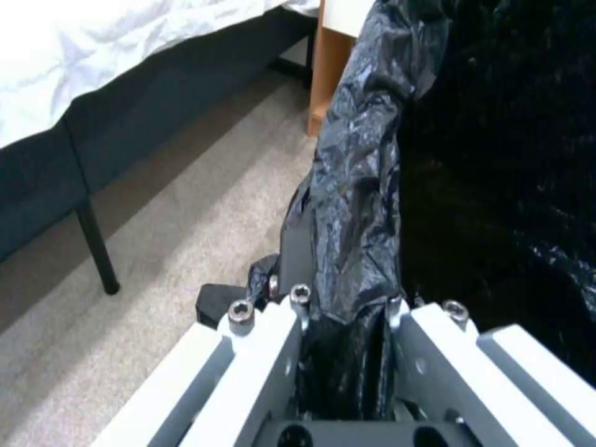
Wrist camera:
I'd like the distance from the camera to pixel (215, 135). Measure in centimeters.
100.2 centimeters

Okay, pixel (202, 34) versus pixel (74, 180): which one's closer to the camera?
pixel (74, 180)

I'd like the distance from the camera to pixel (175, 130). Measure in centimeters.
62.5 centimeters

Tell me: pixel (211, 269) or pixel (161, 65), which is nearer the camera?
pixel (161, 65)

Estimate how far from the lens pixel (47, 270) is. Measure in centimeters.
63.1 centimeters

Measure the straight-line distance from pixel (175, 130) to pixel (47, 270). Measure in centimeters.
35.0 centimeters

